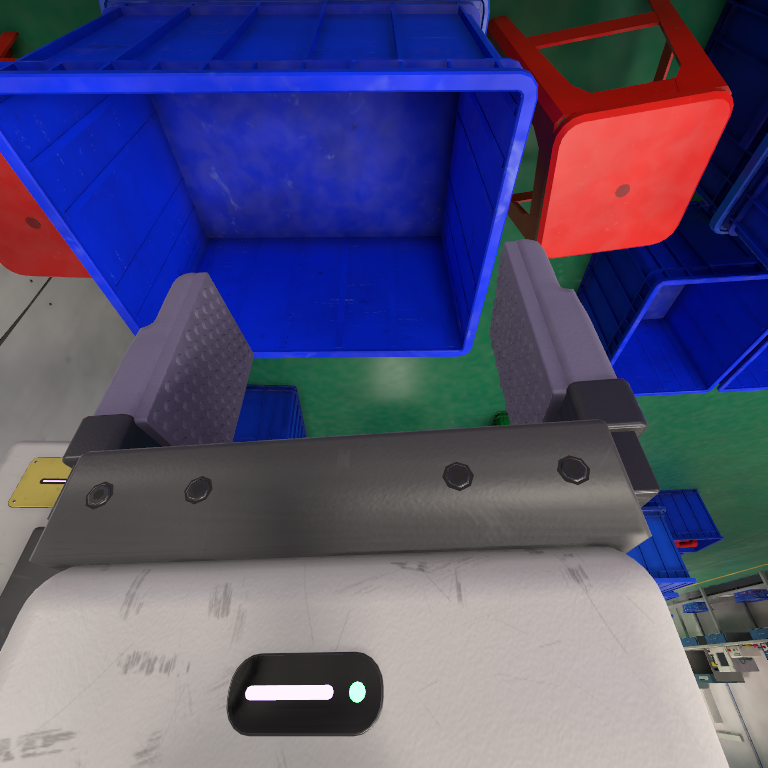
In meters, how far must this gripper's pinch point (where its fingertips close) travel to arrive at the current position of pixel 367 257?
0.751

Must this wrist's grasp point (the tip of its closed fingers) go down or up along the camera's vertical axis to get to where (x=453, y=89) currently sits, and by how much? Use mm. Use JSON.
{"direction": "up", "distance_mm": 257}

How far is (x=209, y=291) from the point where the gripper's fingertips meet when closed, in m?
0.045

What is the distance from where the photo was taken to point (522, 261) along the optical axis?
0.104 meters

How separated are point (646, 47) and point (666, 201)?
18.20 inches

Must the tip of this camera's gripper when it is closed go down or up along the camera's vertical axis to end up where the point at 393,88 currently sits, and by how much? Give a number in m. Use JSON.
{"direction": "up", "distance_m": 0.257}

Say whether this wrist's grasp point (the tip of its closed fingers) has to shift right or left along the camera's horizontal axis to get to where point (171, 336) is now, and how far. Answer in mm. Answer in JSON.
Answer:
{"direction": "left", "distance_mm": 47}

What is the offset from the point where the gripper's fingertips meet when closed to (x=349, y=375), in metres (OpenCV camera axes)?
(-0.154, -0.014, 1.731)

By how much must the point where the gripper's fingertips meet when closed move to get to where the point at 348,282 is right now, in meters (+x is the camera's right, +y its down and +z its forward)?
(-0.063, -0.177, 0.664)

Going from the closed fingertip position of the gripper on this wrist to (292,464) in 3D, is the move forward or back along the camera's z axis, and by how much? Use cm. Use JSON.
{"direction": "back", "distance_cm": 6.1}

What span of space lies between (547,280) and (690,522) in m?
3.715

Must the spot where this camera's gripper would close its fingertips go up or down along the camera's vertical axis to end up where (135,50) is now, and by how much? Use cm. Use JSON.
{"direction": "up", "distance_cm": 34.3}

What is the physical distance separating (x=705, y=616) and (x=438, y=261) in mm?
9547

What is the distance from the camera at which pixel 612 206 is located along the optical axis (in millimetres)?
737

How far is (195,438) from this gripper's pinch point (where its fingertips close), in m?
0.063

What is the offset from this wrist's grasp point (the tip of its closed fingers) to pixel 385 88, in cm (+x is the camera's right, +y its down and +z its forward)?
(0.9, -25.7, 25.1)

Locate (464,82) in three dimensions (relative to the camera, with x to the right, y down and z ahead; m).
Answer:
(0.076, -0.286, 0.376)

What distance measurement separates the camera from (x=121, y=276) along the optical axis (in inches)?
23.44

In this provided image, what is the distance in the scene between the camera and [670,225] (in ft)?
2.526

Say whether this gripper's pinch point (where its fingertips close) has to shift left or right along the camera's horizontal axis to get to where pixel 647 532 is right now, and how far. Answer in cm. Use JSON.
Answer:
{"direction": "right", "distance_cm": 4.4}
